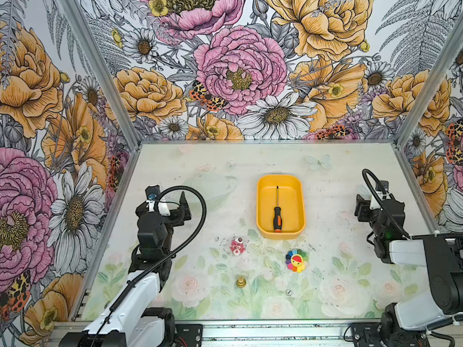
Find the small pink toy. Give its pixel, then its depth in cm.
(237, 247), 87.9 cm
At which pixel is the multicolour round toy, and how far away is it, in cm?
(296, 259), 88.1 cm
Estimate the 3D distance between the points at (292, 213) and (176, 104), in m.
0.632
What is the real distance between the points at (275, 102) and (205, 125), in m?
0.327
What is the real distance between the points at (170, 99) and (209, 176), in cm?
34.5
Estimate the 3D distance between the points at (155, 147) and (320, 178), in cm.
72.6
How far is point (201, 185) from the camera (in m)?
1.086
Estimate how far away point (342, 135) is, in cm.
126.9
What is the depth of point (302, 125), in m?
1.216
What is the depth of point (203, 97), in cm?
110.3
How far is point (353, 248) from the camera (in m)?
0.933
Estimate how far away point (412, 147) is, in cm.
120.5
